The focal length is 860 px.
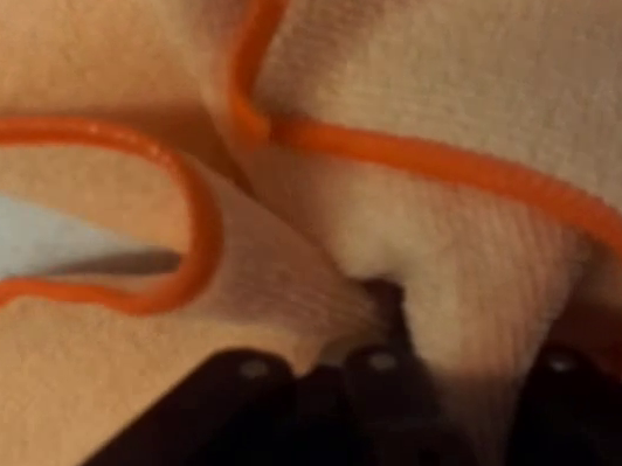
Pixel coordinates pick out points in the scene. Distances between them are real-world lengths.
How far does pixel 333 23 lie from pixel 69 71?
4.6cm

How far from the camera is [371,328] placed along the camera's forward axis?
0.153 metres

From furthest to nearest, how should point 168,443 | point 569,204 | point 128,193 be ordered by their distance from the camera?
point 128,193 → point 569,204 → point 168,443

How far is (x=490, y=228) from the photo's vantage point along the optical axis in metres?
0.134

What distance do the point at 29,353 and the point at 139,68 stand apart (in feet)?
0.208

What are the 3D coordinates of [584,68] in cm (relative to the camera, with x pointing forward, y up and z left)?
(13.4, 2.6, -4.2)

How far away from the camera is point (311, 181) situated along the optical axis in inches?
5.70

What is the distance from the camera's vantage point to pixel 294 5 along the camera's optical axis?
0.449ft

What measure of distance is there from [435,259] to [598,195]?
0.087ft

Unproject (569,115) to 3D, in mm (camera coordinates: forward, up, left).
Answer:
(134, 18, -40)

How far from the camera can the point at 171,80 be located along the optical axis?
145mm

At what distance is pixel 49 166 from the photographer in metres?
0.151

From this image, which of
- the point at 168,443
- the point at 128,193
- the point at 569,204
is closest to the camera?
the point at 168,443

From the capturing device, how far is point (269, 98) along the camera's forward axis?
0.142 meters

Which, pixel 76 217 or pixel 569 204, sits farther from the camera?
pixel 76 217

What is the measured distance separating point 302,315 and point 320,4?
53 mm

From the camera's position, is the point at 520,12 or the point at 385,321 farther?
the point at 385,321

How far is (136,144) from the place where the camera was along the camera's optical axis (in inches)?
5.72

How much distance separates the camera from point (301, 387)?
123mm

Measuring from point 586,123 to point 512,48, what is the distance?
1.6 cm

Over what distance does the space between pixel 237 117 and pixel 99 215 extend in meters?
0.034

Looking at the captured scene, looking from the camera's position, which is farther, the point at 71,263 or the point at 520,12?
the point at 71,263

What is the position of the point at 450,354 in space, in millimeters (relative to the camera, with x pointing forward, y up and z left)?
(133, -19, -21)
